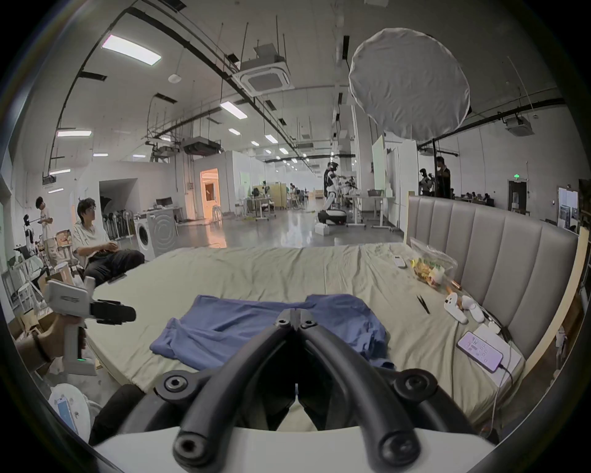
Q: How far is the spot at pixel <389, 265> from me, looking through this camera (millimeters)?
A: 831 mm
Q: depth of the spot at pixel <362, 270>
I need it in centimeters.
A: 81.3 cm
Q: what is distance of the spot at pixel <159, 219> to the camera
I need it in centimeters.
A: 227.0 cm
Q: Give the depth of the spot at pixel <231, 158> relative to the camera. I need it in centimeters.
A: 651.3 cm
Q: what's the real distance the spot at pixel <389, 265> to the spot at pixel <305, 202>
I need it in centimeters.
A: 634.7 cm
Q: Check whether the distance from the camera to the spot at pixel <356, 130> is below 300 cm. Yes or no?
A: No
